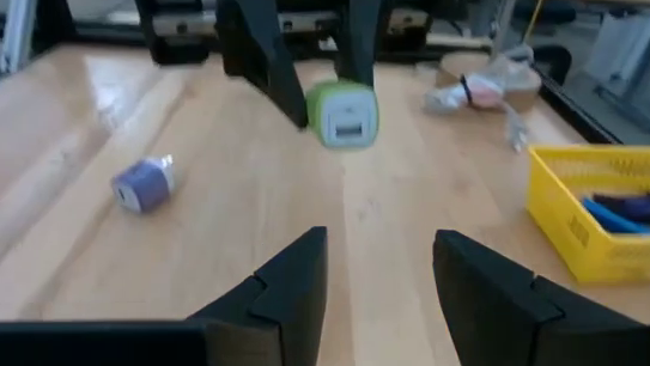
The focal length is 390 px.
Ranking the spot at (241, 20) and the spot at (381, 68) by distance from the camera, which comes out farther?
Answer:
Of the spot at (241, 20) and the spot at (381, 68), the one farther from the camera is the spot at (381, 68).
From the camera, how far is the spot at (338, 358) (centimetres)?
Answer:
Looking through the camera, the spot at (338, 358) is about 23.0 centimetres away.
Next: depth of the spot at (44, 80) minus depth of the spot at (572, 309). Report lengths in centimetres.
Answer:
The spot at (44, 80) is more remote from the camera than the spot at (572, 309) by 44.6 centimetres.
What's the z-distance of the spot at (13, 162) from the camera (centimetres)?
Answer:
From where the picture was taken, the spot at (13, 162) is about 36.5 centimetres away.
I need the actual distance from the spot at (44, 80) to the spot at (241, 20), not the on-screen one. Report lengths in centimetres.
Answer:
The spot at (241, 20) lies at a distance from the spot at (44, 80) of about 43.8 centimetres.
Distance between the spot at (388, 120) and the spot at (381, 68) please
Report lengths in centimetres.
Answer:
A straight line from the spot at (388, 120) to the spot at (381, 68) would be 17.4 centimetres long.
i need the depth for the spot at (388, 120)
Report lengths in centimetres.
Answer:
The spot at (388, 120) has a depth from the camera of 47.4 centimetres.
